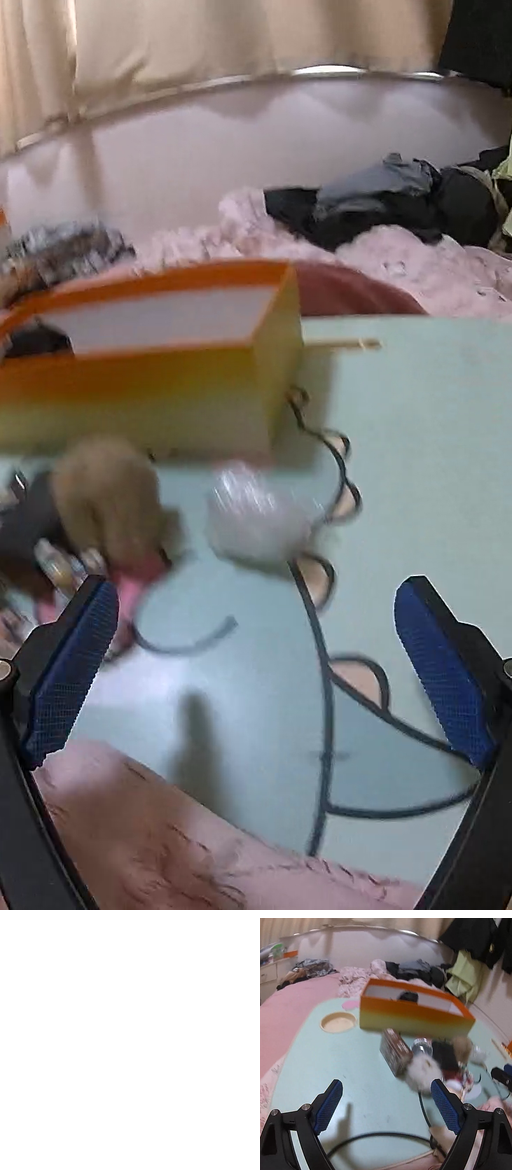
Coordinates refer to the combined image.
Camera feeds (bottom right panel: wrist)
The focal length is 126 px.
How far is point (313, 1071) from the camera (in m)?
0.152
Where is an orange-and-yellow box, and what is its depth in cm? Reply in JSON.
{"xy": [415, 1016], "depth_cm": 20.8}
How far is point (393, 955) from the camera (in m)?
1.027
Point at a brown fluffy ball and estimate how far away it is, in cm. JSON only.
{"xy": [462, 1046], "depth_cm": 17.2}
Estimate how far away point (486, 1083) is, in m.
0.188
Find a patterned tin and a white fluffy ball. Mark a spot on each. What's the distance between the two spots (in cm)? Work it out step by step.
Patterned tin: at (396, 1050), depth ≈ 15.1 cm
White fluffy ball: at (422, 1071), depth ≈ 15.0 cm
Difference across the image ≈ 4.2 cm
Depth difference = 15.1 - 15.0 = 0.1 cm
Straight-line distance = √(difference across the image² + depth difference²) = √(4.2² + 0.1²) = 4.2 cm
